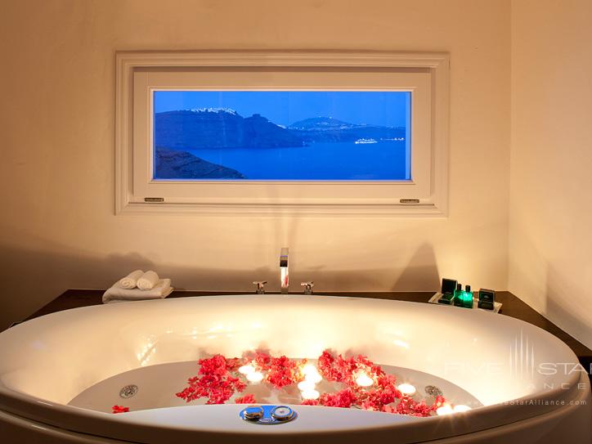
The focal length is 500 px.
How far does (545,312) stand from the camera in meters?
2.00

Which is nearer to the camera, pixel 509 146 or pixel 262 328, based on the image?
pixel 262 328

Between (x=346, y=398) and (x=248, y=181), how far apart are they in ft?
3.69

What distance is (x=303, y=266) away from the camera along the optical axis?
237cm

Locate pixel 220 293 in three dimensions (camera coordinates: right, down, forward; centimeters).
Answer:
(-36, 34, 236)

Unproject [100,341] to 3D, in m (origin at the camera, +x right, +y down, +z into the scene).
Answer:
(-0.71, 0.43, 1.81)

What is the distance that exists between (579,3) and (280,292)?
163cm

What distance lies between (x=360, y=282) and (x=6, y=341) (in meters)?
1.47

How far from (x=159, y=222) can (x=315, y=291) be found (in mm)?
808

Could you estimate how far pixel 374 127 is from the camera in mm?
2478

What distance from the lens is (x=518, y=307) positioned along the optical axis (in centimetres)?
212

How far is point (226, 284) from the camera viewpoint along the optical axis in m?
2.38

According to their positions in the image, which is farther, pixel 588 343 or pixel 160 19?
pixel 160 19

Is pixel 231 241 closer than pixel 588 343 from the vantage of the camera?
No

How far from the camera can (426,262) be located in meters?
2.36

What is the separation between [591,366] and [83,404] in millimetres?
1654

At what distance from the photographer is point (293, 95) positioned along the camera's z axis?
2.45 m

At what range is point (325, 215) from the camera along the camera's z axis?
7.71 ft

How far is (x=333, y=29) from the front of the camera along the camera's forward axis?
230 cm

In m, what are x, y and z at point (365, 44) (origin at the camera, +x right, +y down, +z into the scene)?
(0.32, -0.82, 2.30)

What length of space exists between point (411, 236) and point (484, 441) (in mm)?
1364
